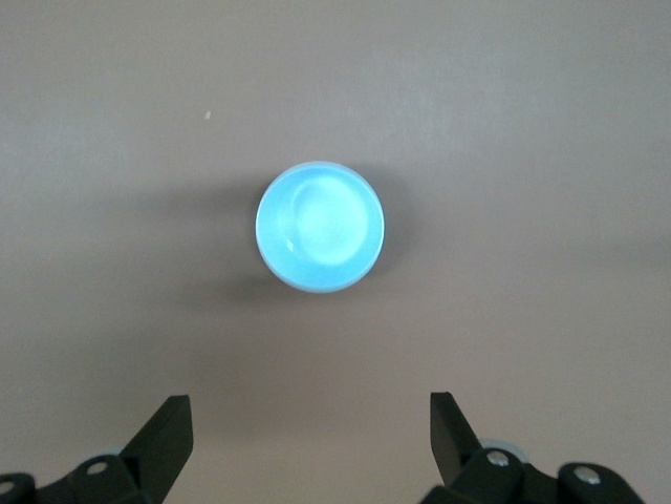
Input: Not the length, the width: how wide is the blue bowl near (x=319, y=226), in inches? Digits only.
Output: 5.0
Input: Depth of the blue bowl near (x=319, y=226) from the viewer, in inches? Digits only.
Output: 16.7
